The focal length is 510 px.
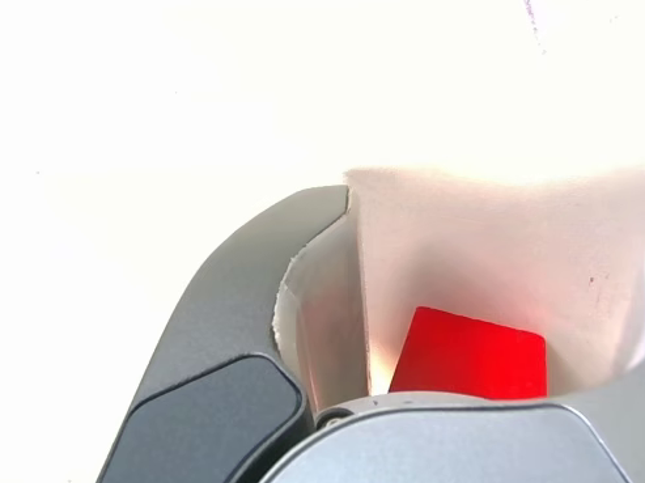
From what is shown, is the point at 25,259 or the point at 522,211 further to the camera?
the point at 25,259

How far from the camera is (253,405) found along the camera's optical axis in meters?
0.06

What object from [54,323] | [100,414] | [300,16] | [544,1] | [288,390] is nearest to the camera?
[288,390]

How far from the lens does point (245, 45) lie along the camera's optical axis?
0.14 meters

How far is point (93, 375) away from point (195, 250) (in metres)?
0.11

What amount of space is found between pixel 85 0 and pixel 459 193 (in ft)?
0.40

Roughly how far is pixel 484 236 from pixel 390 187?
3.1 centimetres

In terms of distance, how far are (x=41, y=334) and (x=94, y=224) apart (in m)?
0.09

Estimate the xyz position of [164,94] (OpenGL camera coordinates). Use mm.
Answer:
(-47, 44, -156)

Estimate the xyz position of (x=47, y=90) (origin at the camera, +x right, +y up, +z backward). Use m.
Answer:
(-0.090, 0.049, -0.171)

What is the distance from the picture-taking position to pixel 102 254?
20.3cm

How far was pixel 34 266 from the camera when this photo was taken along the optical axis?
8.72 inches

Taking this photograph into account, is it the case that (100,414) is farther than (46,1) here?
Yes

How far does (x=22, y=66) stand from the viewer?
170 mm

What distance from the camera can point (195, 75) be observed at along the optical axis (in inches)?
5.87

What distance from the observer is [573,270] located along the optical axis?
123 millimetres

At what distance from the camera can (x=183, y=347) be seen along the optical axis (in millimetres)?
71

